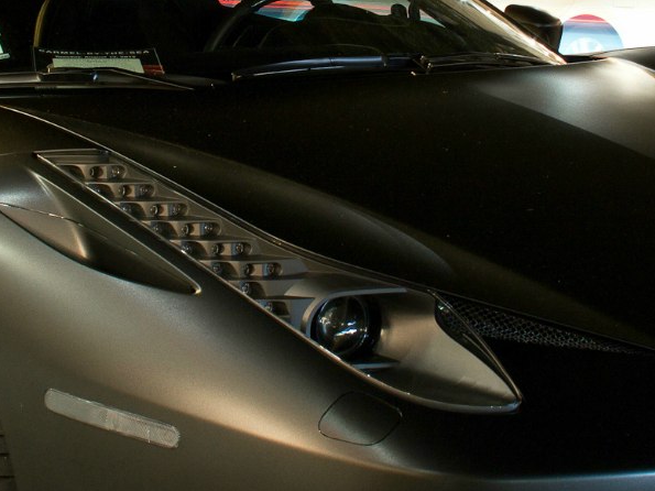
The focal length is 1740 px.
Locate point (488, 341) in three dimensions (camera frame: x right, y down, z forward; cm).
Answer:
(21, 12, 224)

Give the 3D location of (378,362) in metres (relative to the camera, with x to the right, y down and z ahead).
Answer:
(0.06, 0.15, 2.21)

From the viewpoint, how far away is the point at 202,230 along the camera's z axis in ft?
7.89

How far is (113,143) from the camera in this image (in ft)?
8.76

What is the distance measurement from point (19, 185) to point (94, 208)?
15cm

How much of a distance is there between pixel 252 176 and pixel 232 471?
534 mm

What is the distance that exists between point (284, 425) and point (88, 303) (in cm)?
37

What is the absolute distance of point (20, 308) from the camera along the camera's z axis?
2.41 meters

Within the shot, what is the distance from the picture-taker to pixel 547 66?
3.53m

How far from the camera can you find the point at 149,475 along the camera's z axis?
2.27 m

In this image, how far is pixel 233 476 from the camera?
218cm

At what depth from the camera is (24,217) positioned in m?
2.49

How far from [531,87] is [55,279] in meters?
1.20

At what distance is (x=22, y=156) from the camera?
2603mm

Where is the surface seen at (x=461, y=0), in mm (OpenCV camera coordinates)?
(302, -552, 3912)

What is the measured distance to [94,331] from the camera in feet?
7.62
